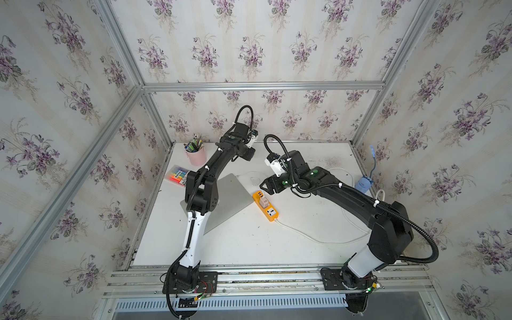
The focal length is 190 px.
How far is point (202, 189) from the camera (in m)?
0.640
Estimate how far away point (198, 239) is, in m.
0.632
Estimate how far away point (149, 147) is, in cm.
105.5
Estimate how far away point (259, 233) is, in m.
0.870
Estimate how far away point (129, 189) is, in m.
0.881
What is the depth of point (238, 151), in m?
0.768
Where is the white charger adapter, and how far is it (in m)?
(264, 202), 0.876 m
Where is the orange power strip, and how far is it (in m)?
(270, 212), 0.893 m
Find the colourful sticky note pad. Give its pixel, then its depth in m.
(175, 174), 1.046 m
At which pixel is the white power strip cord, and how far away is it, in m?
(282, 224), 0.888 m
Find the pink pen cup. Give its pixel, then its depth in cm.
(195, 158), 106.6 cm
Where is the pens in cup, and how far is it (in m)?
(197, 144), 1.050 m
